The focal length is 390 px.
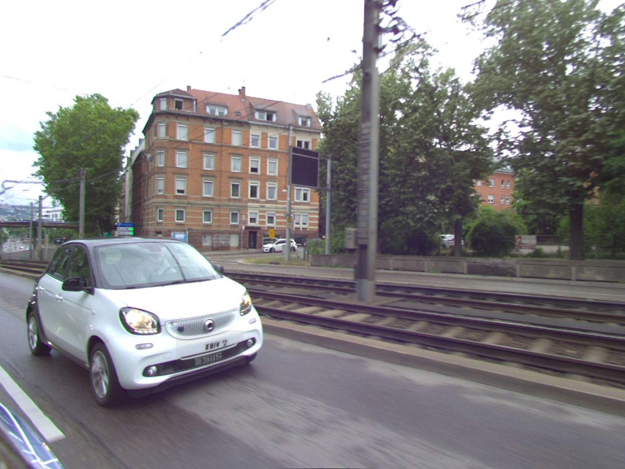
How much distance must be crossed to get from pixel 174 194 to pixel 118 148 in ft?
41.1

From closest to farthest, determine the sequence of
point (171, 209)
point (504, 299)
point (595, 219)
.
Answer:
point (504, 299), point (595, 219), point (171, 209)

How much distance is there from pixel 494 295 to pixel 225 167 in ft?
149

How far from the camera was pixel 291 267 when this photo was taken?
26836 mm

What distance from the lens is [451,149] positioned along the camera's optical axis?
69.1 ft

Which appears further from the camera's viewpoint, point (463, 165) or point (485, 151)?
point (485, 151)

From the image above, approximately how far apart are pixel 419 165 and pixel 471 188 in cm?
321

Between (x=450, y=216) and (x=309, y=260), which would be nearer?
(x=450, y=216)

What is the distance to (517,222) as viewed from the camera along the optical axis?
2486cm

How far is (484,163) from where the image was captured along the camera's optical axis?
22.0m

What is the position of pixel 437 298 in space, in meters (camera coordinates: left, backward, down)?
(-2.96, -9.09, 1.47)

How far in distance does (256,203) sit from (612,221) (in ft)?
127

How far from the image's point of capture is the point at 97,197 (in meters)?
56.0

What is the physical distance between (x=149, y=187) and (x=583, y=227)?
163ft

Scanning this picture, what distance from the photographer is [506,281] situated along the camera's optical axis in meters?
16.5

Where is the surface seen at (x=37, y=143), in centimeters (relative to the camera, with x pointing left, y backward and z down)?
(3933, -5742, -1269)

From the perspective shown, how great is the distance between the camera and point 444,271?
19.4 m

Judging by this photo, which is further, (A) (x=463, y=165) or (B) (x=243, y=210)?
(B) (x=243, y=210)

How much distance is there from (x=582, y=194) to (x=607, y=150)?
11.8ft

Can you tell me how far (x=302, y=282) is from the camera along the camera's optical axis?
14.1 meters

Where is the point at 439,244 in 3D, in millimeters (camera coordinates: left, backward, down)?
(-9339, -28265, 675)

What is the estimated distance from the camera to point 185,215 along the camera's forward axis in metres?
49.6

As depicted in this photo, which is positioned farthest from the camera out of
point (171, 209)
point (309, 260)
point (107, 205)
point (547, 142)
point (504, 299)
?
point (107, 205)
